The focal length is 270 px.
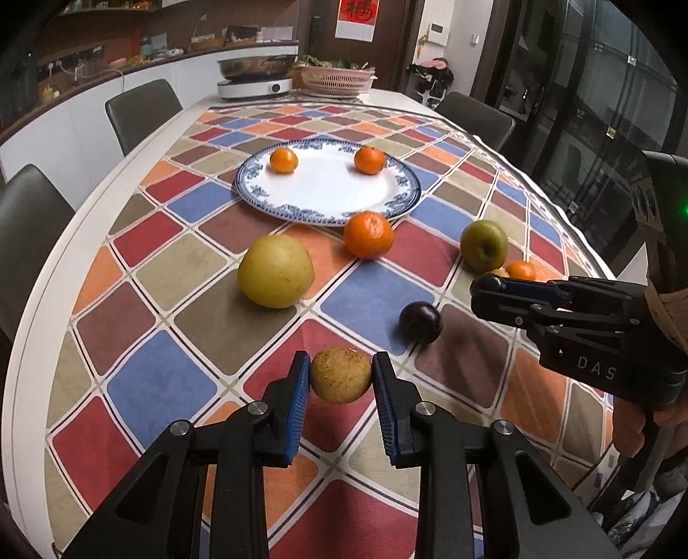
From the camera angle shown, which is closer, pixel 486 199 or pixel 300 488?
pixel 300 488

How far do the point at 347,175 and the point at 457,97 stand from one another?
0.832 meters

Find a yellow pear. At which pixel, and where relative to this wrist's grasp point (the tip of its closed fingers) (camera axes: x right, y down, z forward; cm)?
[274,271], offset (-3.8, -4.7, 2.1)

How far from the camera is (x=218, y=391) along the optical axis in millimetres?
139

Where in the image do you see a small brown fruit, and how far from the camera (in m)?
(340, 375), 0.104 m

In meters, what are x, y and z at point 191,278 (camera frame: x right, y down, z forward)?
(-0.119, -0.011, 0.188)

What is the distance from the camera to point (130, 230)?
0.217 meters

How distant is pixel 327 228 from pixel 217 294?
11.5cm

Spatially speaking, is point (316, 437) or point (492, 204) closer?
point (316, 437)

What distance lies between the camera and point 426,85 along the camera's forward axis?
156.8 centimetres

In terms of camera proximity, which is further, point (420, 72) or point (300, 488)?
point (420, 72)

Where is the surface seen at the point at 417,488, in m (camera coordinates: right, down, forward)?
(0.044, 0.111, 0.115)

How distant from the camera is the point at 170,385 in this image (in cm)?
13.5

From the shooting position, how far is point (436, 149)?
0.444 meters

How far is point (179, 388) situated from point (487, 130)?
0.933 m

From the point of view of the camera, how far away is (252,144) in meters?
0.364

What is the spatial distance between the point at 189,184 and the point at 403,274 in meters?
0.279

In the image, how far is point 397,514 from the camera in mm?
105

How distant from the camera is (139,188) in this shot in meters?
0.268
